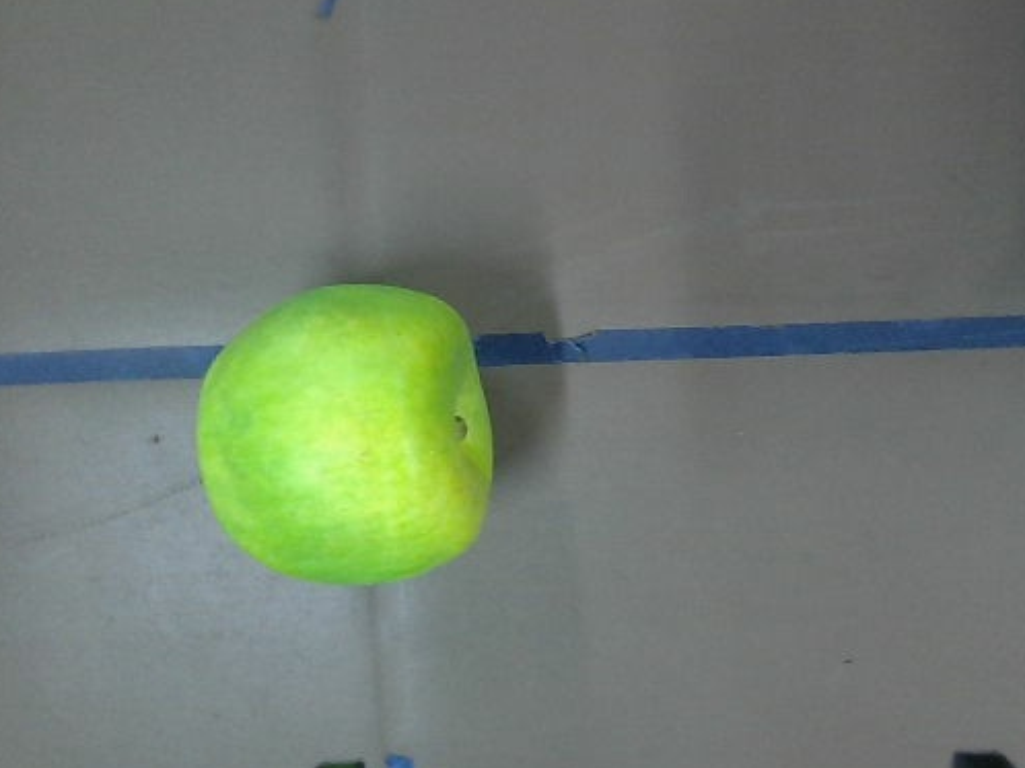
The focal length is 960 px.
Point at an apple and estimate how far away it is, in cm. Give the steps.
Pixel: (344, 437)
Edge pixels: (344, 285), (344, 583)
Size in pixels = 583 - 285 = 298 px
Actual size ≈ 7.7 cm
Distance from the camera = focal length × actual size / size in pixels = 960 × 7.7 / 298 = 24.8 cm
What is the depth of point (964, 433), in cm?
30.9
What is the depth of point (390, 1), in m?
0.280
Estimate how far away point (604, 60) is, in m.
0.284
